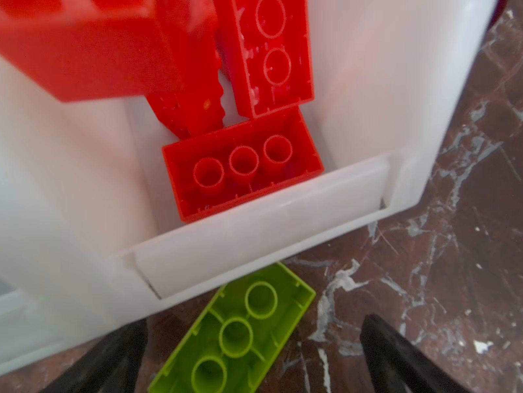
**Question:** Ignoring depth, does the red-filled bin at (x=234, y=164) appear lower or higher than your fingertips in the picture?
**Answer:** higher

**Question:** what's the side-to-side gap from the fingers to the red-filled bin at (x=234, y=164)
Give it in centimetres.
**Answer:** 0.6 centimetres to the left

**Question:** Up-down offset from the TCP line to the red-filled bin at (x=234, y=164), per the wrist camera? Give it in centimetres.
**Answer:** 5.6 centimetres up

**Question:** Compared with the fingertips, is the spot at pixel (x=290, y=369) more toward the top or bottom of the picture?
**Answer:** bottom

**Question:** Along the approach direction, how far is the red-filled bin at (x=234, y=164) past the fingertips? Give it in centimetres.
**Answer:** 3.2 centimetres

